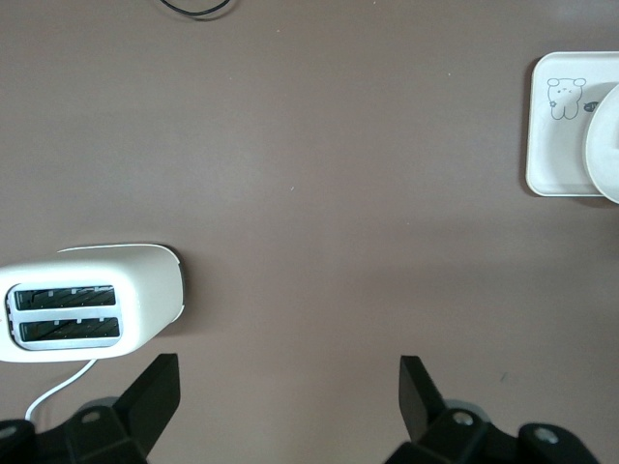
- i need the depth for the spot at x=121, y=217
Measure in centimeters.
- roughly 61.2 centimeters
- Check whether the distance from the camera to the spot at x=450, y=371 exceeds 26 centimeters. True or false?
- true
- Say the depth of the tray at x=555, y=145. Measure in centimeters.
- roughly 59.0 centimeters
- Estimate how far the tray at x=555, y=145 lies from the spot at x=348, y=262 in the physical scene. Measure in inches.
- roughly 14.9 inches
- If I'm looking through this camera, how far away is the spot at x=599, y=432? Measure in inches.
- roughly 25.4 inches
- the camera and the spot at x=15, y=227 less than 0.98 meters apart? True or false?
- true
